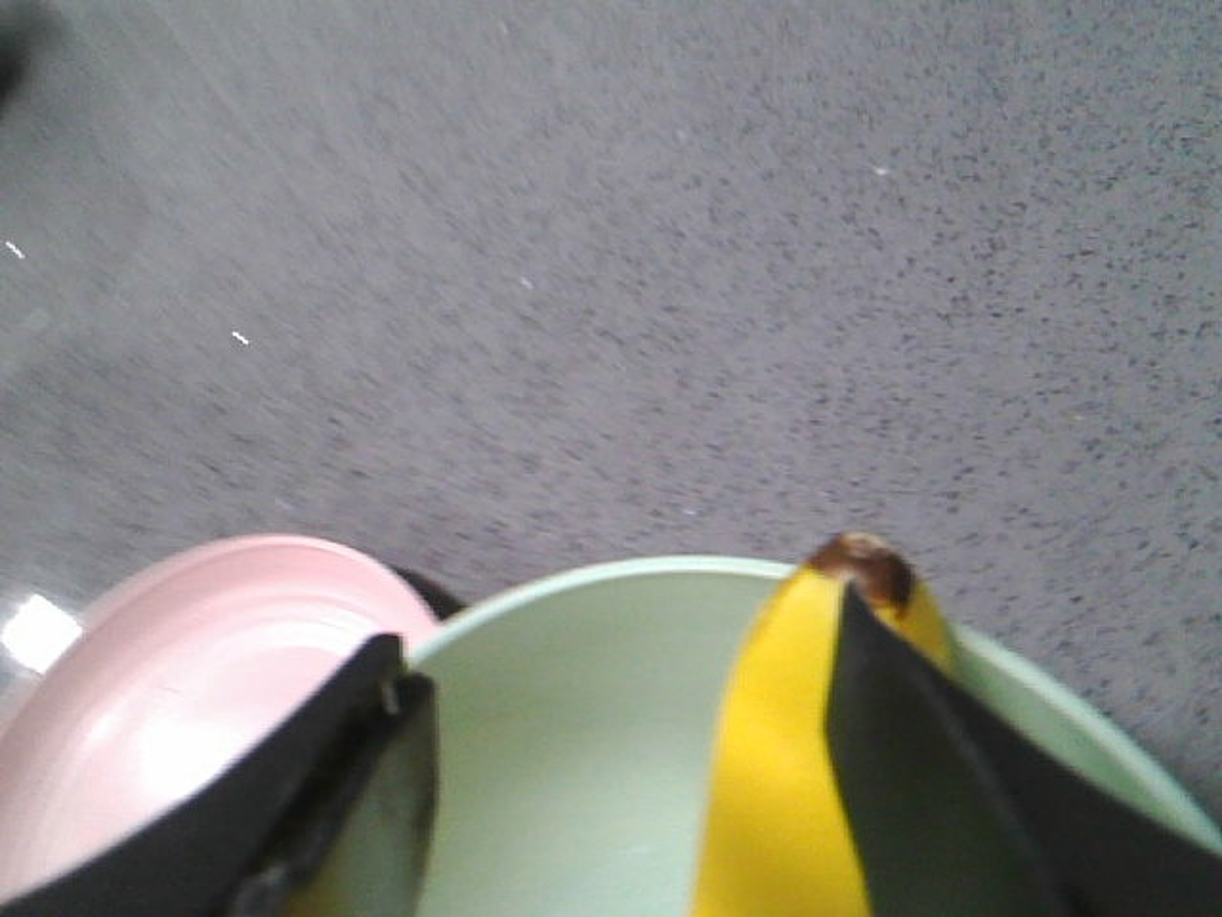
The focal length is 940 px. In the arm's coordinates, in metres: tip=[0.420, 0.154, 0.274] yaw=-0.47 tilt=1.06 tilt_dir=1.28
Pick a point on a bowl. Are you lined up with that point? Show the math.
Bowl: at (579, 679)
Going straight down, the gripper lands at: (742, 840)
Gap right in the picture ≈ -0.041 m
Gap up in the picture ≈ 0.048 m
Picture right, in the arm's axes = (cos(yaw), sin(yaw)) = (cos(-0.47), sin(-0.47)) = (0.892, -0.453)
Picture up, in the arm's axes = (-sin(yaw), cos(yaw)) = (0.453, 0.892)
Move = gap right * picture right + gap up * picture up = -0.041 * (0.892, -0.453) + 0.048 * (0.453, 0.892) = (-0.015, 0.061) m
Goal = tip + move = (0.420, 0.154) + (-0.015, 0.061) = (0.405, 0.215) m
Length of the move = sqrt((-0.015)^2 + 0.061^2) = 0.063 m
Lined up (within 0.02 m)? 0.063 >= 0.02, so no
